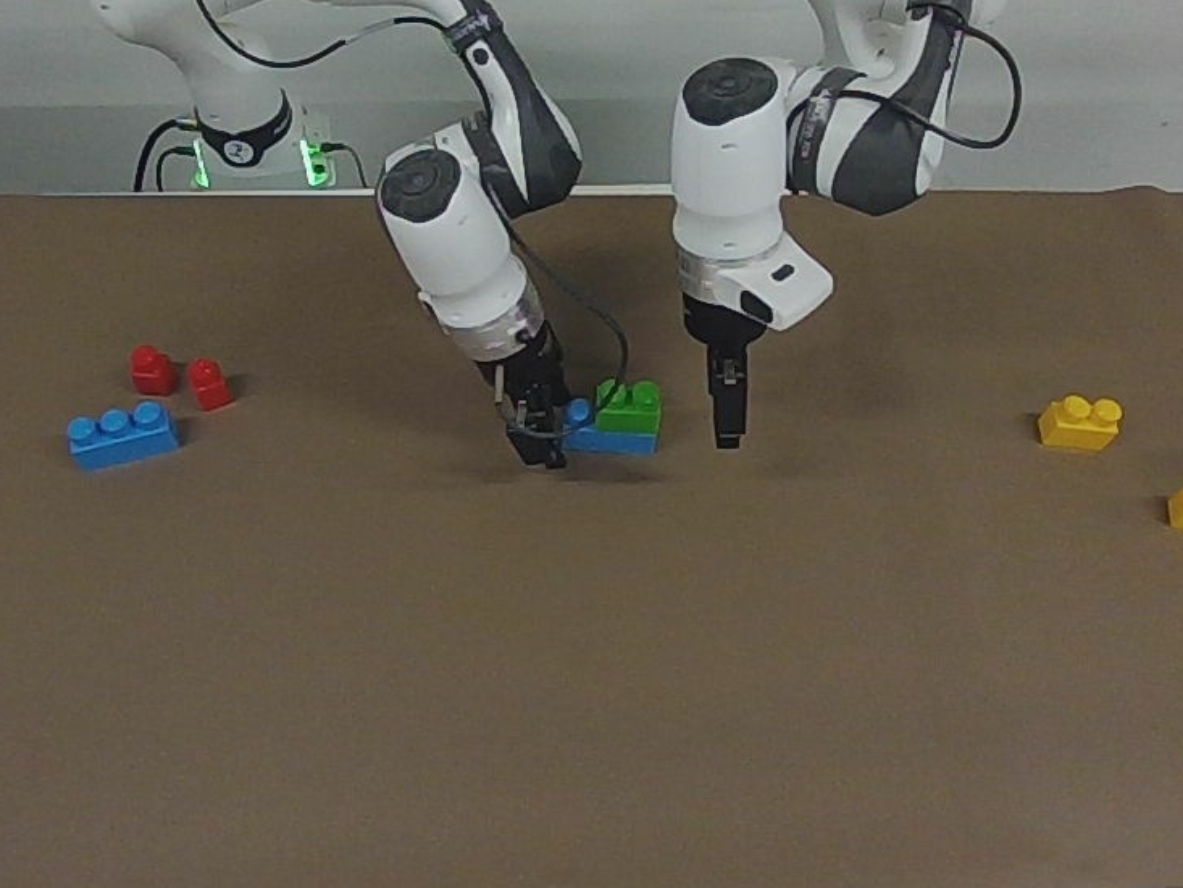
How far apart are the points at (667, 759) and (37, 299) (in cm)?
85.3
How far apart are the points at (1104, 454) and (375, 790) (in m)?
0.792
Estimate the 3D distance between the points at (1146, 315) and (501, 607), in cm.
82.0
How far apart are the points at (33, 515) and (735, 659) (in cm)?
69.0
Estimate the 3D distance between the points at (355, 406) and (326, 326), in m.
0.115
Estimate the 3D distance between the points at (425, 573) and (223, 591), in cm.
18.8
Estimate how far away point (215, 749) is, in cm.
84.3
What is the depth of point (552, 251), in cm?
118.7
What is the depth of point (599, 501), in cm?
99.0
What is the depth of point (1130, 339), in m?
1.121
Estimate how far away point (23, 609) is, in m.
0.916
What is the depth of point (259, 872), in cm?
78.9
